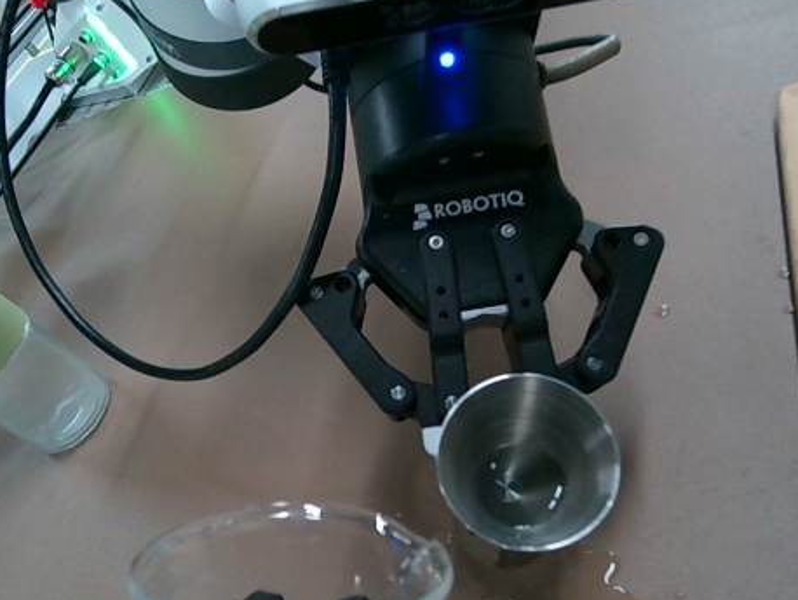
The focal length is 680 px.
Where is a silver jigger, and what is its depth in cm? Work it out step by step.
Location: (527, 452)
Edges: (438, 462), (619, 462)
Apparent size = 619 - 438 = 181 px
Physical size ≈ 4.7 cm
Distance = focal length * physical size / apparent size = 680 * 4.7 / 181 = 17.7 cm
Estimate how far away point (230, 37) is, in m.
0.30
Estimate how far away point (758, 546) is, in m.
0.26
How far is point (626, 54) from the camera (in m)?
0.47
